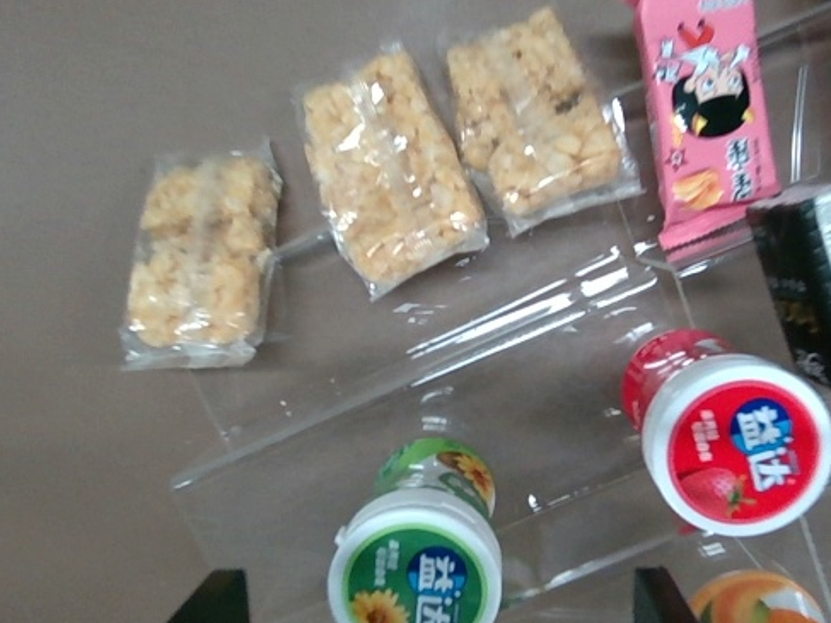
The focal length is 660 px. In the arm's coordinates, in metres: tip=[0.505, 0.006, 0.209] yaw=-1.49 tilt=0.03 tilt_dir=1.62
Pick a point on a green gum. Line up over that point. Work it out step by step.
Green gum: at (417, 562)
Spot straight below the gripper: (484, 395)
Error right in the picture ≈ -0.015 m
Error up in the picture ≈ -0.019 m
Picture right, in the arm's axes = (cos(yaw), sin(yaw)) = (cos(-1.49), sin(-1.49)) = (0.081, -0.997)
Picture up, in the arm's axes = (-sin(yaw), cos(yaw)) = (0.997, 0.081)
Move = error right × picture right + error up × picture up = -0.015 × (0.081, -0.997) + (-0.019) × (0.997, 0.081) = (-0.020, 0.013) m
Target = tip + move = (0.505, 0.006) + (-0.020, 0.013) = (0.485, 0.019) m
Distance to move = √((-0.020)² + 0.013²) = 0.024 m
Already lined up (within 0.02 m)? 0.024 ≥ 0.02, so no
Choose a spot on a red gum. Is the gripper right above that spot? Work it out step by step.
Red gum: at (724, 434)
Spot straight below the gripper: (484, 395)
Error right in the picture ≈ 0.080 m
Error up in the picture ≈ 0.020 m, ignoring height (the point only appears below the landing spot because of the viewpoint)
Picture right, in the arm's axes = (cos(yaw), sin(yaw)) = (cos(-1.49), sin(-1.49)) = (0.081, -0.997)
Picture up, in the arm's axes = (-sin(yaw), cos(yaw)) = (0.997, 0.081)
Move = error right × picture right + error up × picture up = 0.080 × (0.081, -0.997) + 0.020 × (0.997, 0.081) = (0.026, -0.078) m
Target = tip + move = (0.505, 0.006) + (0.026, -0.078) = (0.531, -0.072) m
Distance to move = √(0.026² + (-0.078)²) = 0.082 m
Lined up (within 0.02 m)? 0.082 ≥ 0.02, so no
